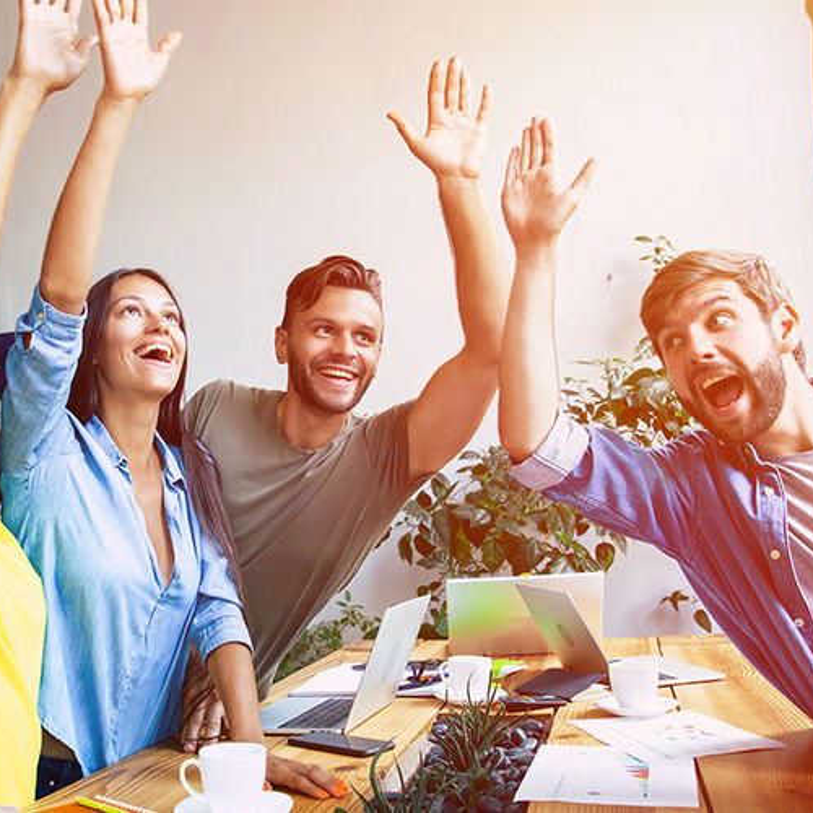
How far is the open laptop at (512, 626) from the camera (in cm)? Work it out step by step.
Endpoints: (447, 619), (604, 612)
Actual span ~ 33.0 cm
Span in pixels = sqrt((604 - 447)**2 + (619 - 612)**2) = 157 px
Focal length ~ 940 px
Distance from the camera = focal length * actual span / span in pixels = 940 * 33.0 / 157 = 197.6 cm
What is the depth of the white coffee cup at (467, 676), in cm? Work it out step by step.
Endpoints: (467, 655), (467, 703)
Actual span ~ 8.7 cm
Span in pixels = 703 - 655 = 48 px
Distance from the camera = focal length * actual span / span in pixels = 940 * 8.7 / 48 = 170.4 cm
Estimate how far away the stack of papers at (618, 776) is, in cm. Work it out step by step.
Endpoints: (522, 778), (699, 785)
Actual span ~ 22.9 cm
Span in pixels = sqrt((699 - 522)**2 + (785 - 778)**2) = 177 px
Distance from the camera = focal length * actual span / span in pixels = 940 * 22.9 / 177 = 121.6 cm
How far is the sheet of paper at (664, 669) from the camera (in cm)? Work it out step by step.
Endpoints: (610, 658), (709, 682)
Actual span ~ 19.1 cm
Span in pixels = sqrt((709 - 610)**2 + (682 - 658)**2) = 102 px
Distance from the camera = focal length * actual span / span in pixels = 940 * 19.1 / 102 = 176.0 cm
